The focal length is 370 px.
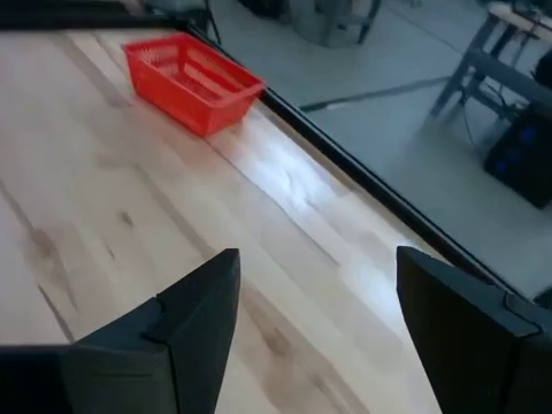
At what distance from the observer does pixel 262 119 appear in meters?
0.54

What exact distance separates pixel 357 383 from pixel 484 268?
22.4 cm

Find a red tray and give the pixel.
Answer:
[193, 79]

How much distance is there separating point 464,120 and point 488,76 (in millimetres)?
473

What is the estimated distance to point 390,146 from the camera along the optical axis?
2.36 meters

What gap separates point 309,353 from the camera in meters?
0.30

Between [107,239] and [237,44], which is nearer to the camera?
[107,239]

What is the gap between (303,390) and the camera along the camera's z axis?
11.12 inches

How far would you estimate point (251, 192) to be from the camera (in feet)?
1.38

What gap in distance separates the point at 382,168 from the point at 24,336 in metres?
2.08

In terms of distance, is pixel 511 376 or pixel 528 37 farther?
pixel 528 37

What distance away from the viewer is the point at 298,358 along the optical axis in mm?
300

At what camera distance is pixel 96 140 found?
0.41 m

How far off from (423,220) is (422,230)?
13mm

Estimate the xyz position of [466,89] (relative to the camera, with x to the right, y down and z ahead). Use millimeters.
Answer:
(1505, -932, 2880)

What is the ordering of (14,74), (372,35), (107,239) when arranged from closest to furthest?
(107,239) < (14,74) < (372,35)

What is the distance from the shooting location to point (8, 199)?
0.33 meters

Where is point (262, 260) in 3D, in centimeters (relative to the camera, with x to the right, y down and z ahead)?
(-1.2, 5.1, 35.8)
